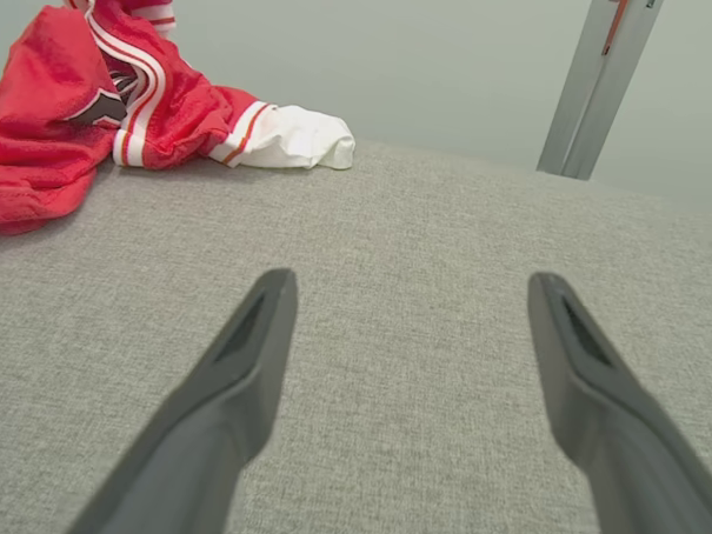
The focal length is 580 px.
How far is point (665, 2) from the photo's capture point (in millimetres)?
626

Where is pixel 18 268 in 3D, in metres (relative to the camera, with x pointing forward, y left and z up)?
(0.273, 0.156, -0.001)

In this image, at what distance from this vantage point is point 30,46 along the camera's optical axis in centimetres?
33.2

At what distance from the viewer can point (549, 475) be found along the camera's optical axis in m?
0.21

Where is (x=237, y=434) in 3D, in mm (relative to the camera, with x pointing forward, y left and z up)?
(80, 16, -23)

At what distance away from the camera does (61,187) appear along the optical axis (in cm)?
31.4

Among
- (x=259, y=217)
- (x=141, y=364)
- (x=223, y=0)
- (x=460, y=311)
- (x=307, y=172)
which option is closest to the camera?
(x=141, y=364)

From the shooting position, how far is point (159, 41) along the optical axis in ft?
1.26

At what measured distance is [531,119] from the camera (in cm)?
72.3

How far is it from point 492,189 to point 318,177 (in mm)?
123

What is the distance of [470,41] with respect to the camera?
0.68m

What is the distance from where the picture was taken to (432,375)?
9.61 inches

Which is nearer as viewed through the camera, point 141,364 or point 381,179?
point 141,364

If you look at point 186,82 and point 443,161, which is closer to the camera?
point 186,82

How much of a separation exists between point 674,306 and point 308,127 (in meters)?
0.25

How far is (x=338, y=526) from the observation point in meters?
0.19

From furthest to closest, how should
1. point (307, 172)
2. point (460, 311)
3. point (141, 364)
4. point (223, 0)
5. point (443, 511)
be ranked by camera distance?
point (223, 0), point (307, 172), point (460, 311), point (141, 364), point (443, 511)

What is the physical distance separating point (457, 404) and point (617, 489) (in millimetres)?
170

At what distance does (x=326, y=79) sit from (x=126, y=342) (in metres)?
0.56

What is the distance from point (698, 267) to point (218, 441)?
1.166 feet

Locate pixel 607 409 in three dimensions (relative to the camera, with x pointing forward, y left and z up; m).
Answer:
(0.074, -0.033, -0.019)

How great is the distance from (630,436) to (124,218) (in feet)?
0.96

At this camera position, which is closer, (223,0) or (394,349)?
(394,349)
